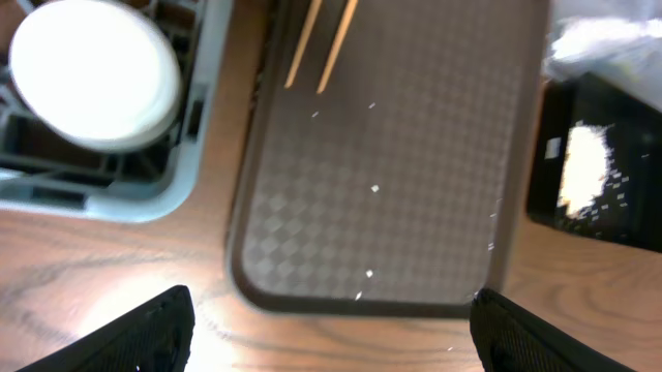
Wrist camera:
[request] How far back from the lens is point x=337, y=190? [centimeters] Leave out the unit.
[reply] 29.2
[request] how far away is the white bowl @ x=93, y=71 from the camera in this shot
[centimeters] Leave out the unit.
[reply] 13.3
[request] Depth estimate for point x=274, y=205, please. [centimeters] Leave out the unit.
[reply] 27.0
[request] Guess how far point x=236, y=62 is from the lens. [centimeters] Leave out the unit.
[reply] 25.3
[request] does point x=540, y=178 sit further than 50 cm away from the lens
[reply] No.
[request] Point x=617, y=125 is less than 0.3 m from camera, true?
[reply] No.
